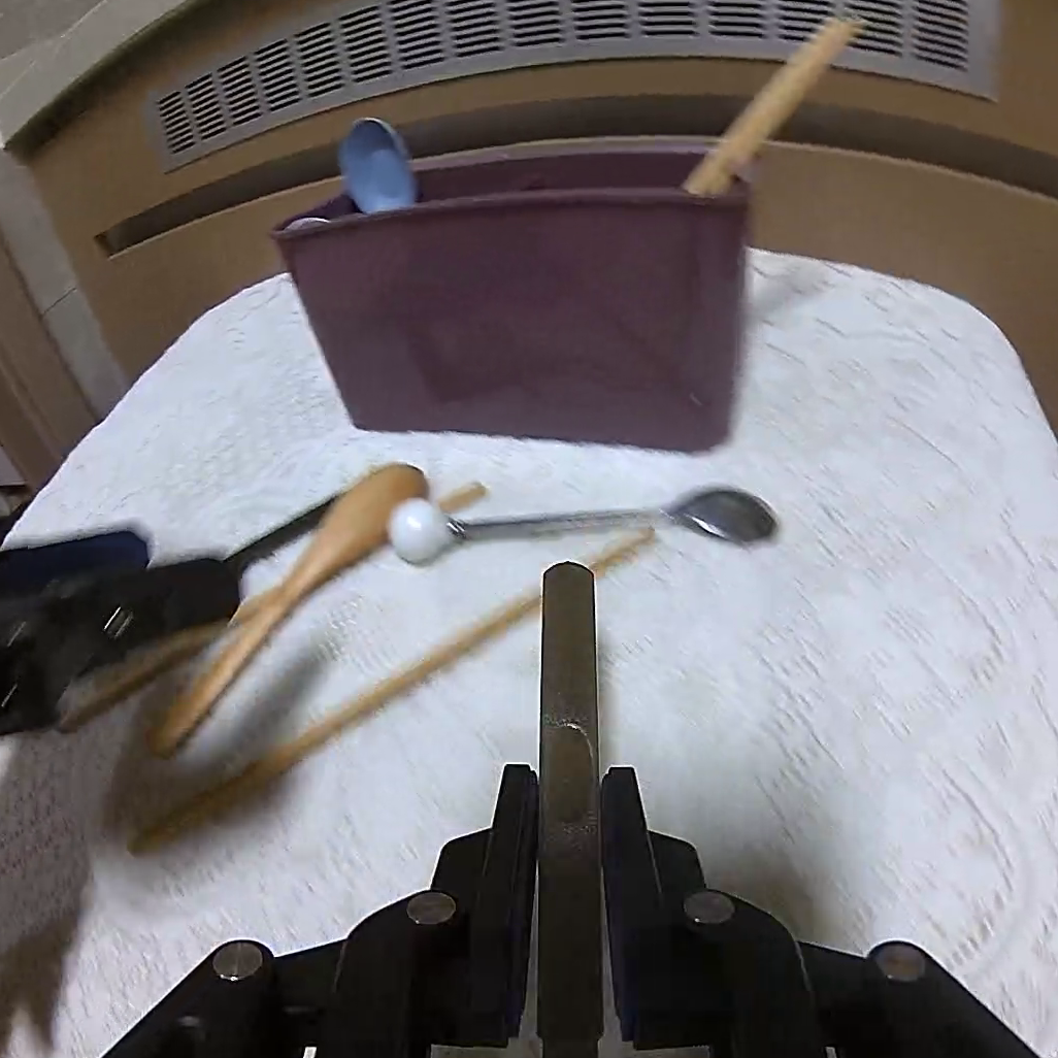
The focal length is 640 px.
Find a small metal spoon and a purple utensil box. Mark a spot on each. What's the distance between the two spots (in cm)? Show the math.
Small metal spoon: pixel (718, 511), depth ≈ 21.7 cm
Purple utensil box: pixel (547, 293), depth ≈ 19.9 cm
Offset in the image plane ≈ 9.6 cm
Depth offset = 21.7 - 19.9 = 1.8 cm
Distance = √(offset in the image plane² + depth offset²) = √(9.6² + 1.8²) = 9.8 cm
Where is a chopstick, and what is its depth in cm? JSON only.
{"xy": [518, 609], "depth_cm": 20.6}
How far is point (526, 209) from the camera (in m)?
0.17
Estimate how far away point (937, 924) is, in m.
0.13
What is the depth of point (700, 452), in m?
0.24
